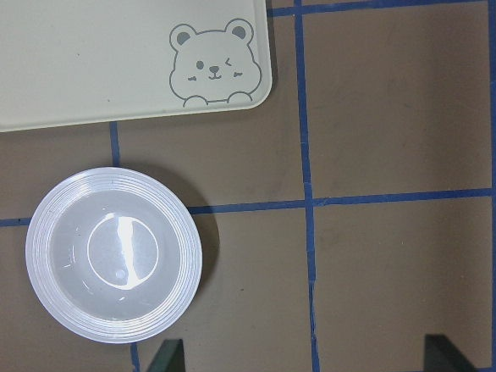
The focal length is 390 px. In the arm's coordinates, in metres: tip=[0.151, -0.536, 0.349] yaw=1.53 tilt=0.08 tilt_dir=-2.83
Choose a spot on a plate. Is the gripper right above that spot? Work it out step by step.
Plate: pixel (113, 245)
Going straight down, the gripper lands at: (290, 238)
Error right in the image ≈ -0.232 m
Error up in the image ≈ -0.003 m
Image right, in the arm's axes = (cos(yaw), sin(yaw)) = (cos(1.53), sin(1.53)) = (0.041, 0.999)
Image up, in the arm's axes = (-sin(yaw), cos(yaw)) = (-0.999, 0.041)
Move = error right × image right + error up × image up = -0.232 × (0.041, 0.999) + (-0.003) × (-0.999, 0.041) = (-0.007, -0.232) m
New position = tip + move = (0.151, -0.536) + (-0.007, -0.232) = (0.144, -0.768) m
Distance to move = √((-0.007)² + (-0.232)²) = 0.232 m
Lined up (within 0.02 m)? 0.232 ≥ 0.02, so no
